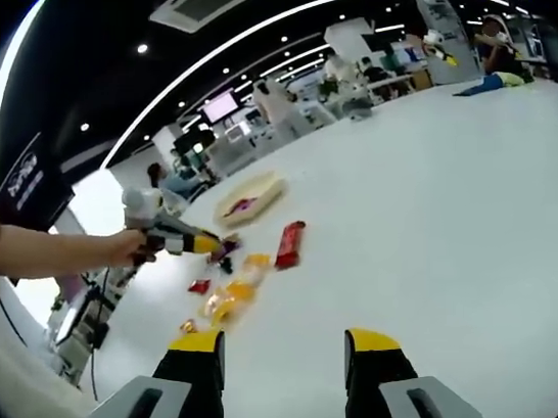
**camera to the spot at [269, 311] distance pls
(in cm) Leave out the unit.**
22.0

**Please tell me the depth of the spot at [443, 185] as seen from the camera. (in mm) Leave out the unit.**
230

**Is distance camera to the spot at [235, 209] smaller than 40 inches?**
yes

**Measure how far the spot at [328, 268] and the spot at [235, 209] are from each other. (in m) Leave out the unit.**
0.360

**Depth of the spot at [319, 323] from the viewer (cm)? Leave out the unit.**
17.5

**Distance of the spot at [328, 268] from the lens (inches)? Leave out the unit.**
9.1

